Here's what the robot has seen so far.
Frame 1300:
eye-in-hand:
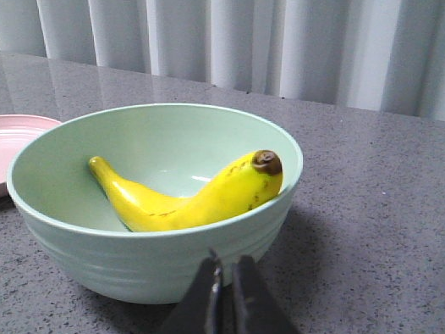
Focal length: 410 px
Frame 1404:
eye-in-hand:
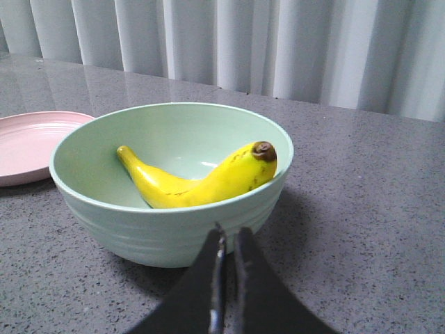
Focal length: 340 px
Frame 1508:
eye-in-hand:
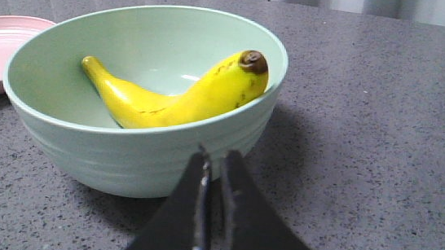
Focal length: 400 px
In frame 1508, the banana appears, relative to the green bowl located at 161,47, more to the right.
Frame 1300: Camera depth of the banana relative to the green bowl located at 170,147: closer.
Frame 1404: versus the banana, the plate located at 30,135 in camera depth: farther
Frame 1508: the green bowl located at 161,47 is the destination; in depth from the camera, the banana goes farther
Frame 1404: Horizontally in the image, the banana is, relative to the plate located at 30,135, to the right.
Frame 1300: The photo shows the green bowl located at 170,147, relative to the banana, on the left.
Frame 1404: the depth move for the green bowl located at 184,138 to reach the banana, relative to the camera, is closer
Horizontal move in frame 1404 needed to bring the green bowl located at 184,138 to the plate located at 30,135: left.
